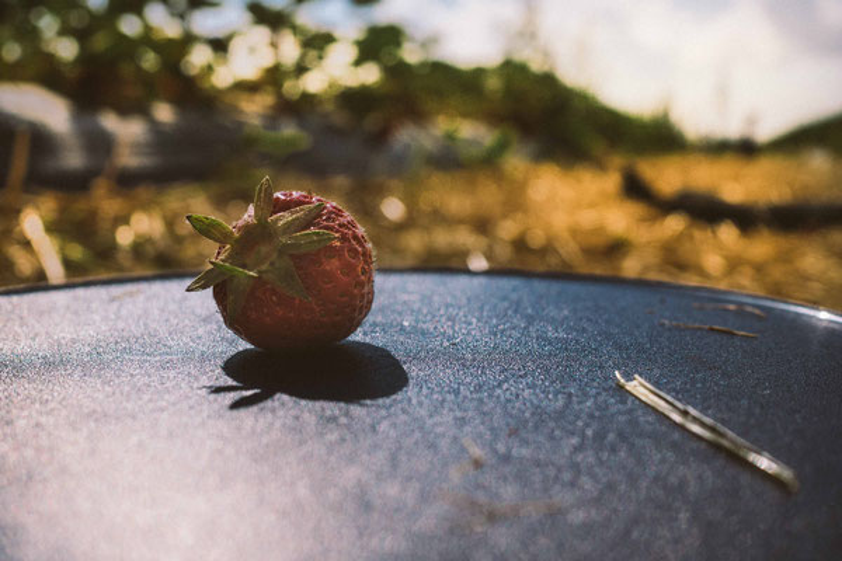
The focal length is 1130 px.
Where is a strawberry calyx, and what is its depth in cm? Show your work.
Pixel: (260, 248)
Edge pixels: (187, 286), (323, 208)
Span in pixels = sqrt((323 - 187)^2 + (286 - 208)^2) = 157 px
Actual span ≈ 2.5 cm
Distance from the camera = focal length * actual span / span in pixels = 1130 * 2.5 / 157 = 18.0 cm
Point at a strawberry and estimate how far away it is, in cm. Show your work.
Pixel: (289, 271)
Edge pixels: (187, 219), (373, 295)
Span in pixels = sqrt((373 - 187)^2 + (295 - 219)^2) = 201 px
Actual span ≈ 3.2 cm
Distance from the camera = focal length * actual span / span in pixels = 1130 * 3.2 / 201 = 18.0 cm
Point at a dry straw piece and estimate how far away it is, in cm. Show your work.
Pixel: (709, 429)
Edge pixels: (615, 372), (797, 483)
Span in pixels = sqrt((797 - 615)^2 + (483 - 372)^2) = 213 px
Actual span ≈ 3.0 cm
Distance from the camera = focal length * actual span / span in pixels = 1130 * 3.0 / 213 = 15.9 cm
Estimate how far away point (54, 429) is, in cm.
15.8
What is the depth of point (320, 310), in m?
0.182
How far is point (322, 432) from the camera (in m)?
0.156
